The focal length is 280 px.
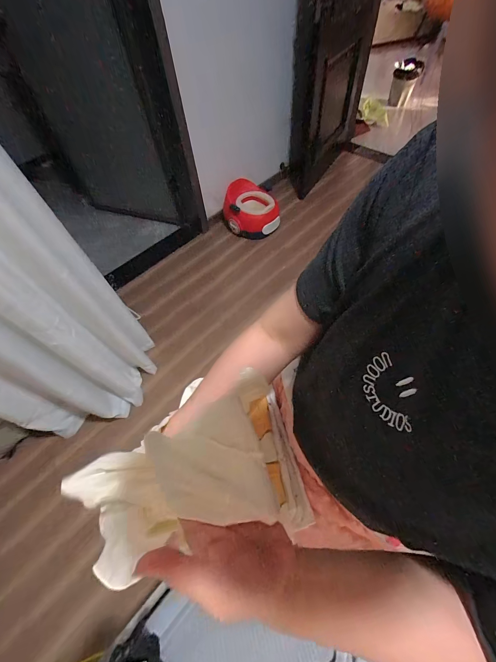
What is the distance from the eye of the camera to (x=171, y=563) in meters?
0.181

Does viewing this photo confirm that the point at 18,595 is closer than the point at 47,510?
Yes

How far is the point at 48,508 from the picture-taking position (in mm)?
1058

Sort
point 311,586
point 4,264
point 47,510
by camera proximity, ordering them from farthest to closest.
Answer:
1. point 47,510
2. point 4,264
3. point 311,586

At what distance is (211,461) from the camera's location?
0.754ft

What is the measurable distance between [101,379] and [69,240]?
19.37 inches

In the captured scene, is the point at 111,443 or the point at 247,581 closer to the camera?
the point at 247,581

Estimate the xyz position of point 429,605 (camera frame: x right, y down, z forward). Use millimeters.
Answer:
(155, 234, 241)

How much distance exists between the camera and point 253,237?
5.585 ft

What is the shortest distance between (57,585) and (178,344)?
890mm

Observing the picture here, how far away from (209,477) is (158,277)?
1.556 metres

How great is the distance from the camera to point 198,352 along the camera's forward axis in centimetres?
132.0

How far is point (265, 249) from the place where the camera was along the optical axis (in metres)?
1.671

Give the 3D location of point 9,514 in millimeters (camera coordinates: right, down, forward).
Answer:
(-862, 660, 1054)

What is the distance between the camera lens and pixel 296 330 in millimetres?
382

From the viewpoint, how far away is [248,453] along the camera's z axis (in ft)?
0.767

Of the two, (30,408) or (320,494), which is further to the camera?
(30,408)

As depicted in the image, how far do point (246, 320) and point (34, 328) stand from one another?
86.1 centimetres

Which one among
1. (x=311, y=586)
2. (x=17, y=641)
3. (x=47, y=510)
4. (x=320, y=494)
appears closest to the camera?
(x=311, y=586)

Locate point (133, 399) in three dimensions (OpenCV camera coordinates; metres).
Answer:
(-0.480, 0.282, 1.195)

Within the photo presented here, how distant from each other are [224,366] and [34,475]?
1.212m

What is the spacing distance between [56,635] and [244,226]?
1758mm

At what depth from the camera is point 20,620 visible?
87.0 centimetres
